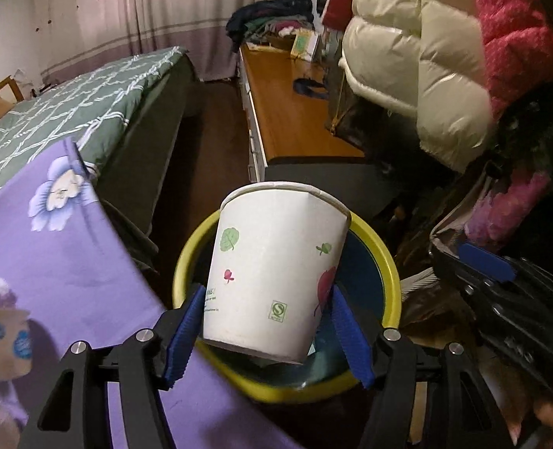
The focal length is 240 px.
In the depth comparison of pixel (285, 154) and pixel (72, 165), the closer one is pixel (72, 165).
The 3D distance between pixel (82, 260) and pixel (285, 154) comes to 18.8 inches.
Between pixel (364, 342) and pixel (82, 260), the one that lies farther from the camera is pixel (82, 260).
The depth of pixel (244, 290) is 3.7 inches.
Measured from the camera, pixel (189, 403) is 4.3 inches away.
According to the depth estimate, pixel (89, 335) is 4.9 inches from the camera.
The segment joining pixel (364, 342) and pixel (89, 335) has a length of 7.3 inches.
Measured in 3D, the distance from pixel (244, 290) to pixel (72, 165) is 12.2 inches.
